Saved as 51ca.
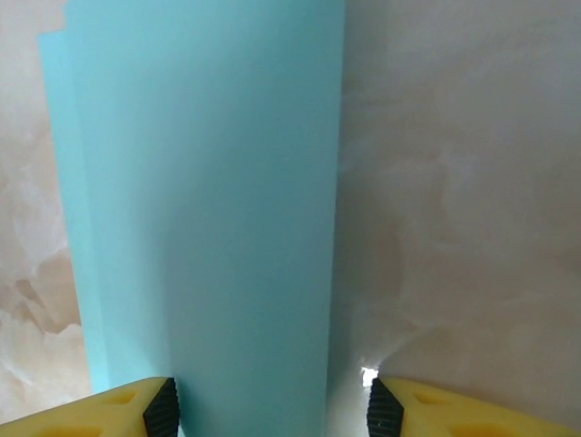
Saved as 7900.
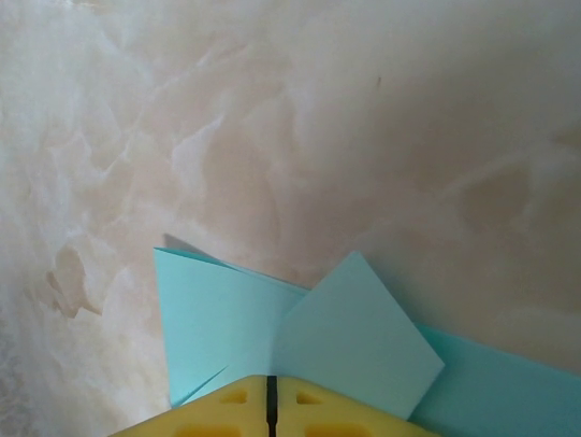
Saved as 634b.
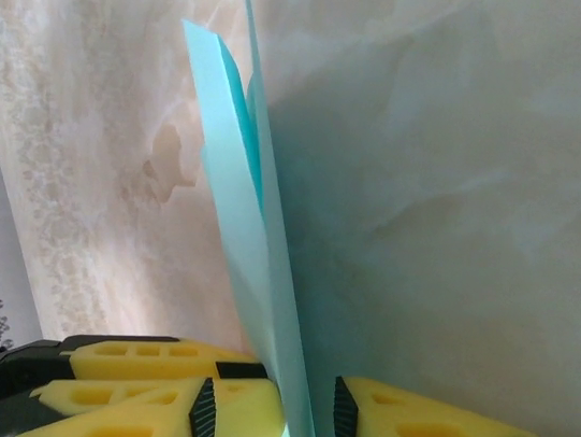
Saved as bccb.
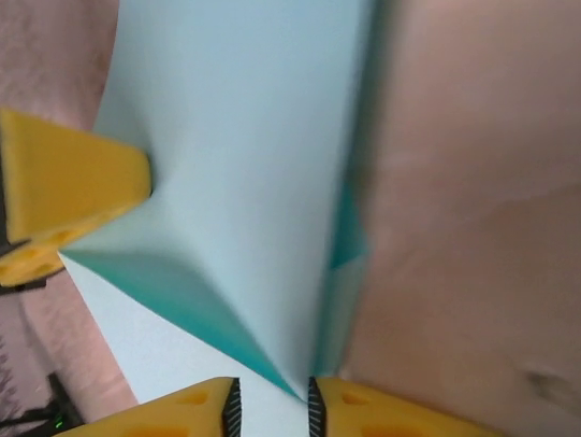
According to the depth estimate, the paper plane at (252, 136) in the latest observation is 100 mm from the camera.
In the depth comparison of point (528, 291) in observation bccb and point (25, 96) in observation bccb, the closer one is point (528, 291) in observation bccb.
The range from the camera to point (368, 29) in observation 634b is 87 mm.
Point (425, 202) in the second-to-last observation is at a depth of 84 mm.
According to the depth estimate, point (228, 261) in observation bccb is 116 mm from the camera.
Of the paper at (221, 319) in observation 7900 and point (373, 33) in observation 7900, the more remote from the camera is the paper at (221, 319) in observation 7900.
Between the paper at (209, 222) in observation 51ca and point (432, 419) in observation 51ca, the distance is 63 mm.
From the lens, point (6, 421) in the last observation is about 402 mm away.
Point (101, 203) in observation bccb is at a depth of 116 mm.
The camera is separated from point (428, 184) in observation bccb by 70 mm.
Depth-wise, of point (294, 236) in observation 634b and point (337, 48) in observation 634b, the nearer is point (337, 48) in observation 634b.
